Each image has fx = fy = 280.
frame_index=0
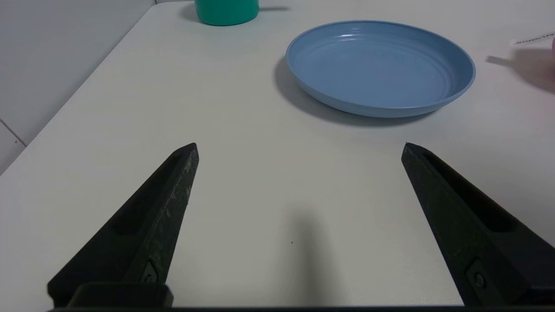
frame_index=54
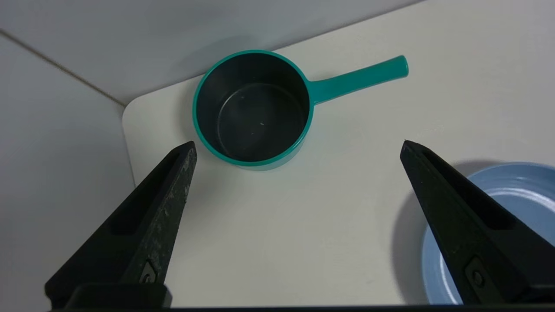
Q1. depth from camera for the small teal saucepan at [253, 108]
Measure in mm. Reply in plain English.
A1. Looks like 334 millimeters.

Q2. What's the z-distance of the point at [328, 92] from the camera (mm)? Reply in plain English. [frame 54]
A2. Approximately 275 millimeters.

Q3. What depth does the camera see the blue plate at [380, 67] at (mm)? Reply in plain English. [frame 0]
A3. 329 millimeters from the camera.

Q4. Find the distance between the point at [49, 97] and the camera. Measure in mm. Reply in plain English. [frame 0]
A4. Close to 296 millimeters.

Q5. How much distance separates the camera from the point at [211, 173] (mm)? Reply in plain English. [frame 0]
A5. Close to 230 millimeters.

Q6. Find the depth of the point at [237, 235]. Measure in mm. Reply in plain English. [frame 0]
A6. 190 millimeters.

